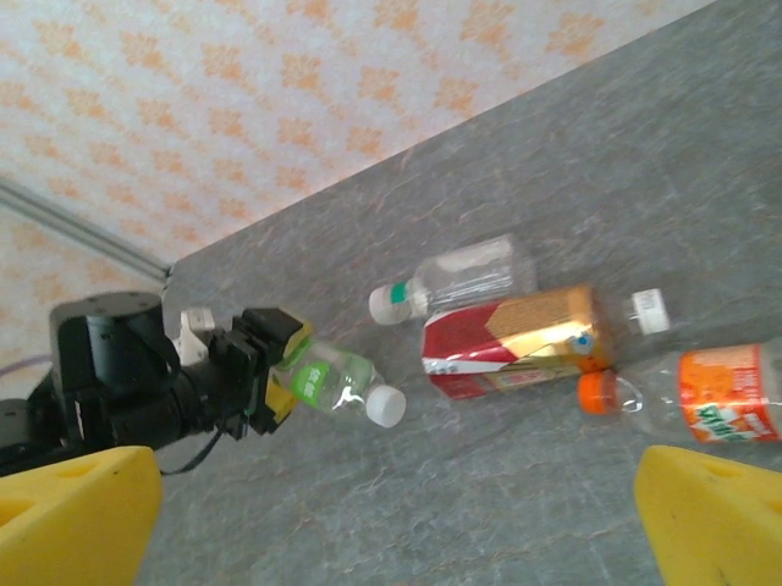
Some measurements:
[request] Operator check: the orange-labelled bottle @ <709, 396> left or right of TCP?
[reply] Should be right.
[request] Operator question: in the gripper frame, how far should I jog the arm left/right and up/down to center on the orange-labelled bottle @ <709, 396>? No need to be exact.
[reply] It's 18 cm right and 10 cm down in the gripper's frame.
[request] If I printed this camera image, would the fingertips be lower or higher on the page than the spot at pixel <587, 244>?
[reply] The fingertips are lower in the camera image.
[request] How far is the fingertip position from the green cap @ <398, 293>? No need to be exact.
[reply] Around 38 cm, I'd say.
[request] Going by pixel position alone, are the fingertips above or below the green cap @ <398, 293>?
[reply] The fingertips appear below the green cap @ <398, 293> in the image.
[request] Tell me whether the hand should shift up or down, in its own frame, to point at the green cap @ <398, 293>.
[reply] In the tool frame, the vertical direction toward the green cap @ <398, 293> is down.
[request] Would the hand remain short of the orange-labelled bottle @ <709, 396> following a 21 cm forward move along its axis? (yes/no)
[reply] No
